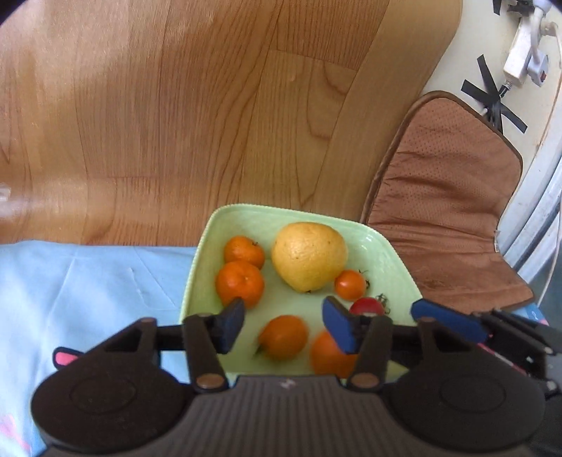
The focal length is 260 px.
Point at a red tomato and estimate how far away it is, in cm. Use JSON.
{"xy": [367, 306], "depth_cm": 19.5}
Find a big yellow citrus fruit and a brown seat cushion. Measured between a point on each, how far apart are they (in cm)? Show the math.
Big yellow citrus fruit: at (309, 257), depth ≈ 19.9 cm
Brown seat cushion: at (446, 211), depth ≈ 34.7 cm
Offset in the image plane ≈ 23.5 cm
Depth offset = 34.7 − 19.9 = 14.8 cm
Total distance = √(offset in the image plane² + depth offset²) = √(23.5² + 14.8²) = 27.8 cm
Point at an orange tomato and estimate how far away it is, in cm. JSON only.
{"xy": [350, 285], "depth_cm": 22.0}
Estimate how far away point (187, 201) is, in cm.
26.1
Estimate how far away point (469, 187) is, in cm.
31.9
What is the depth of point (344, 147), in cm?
26.8
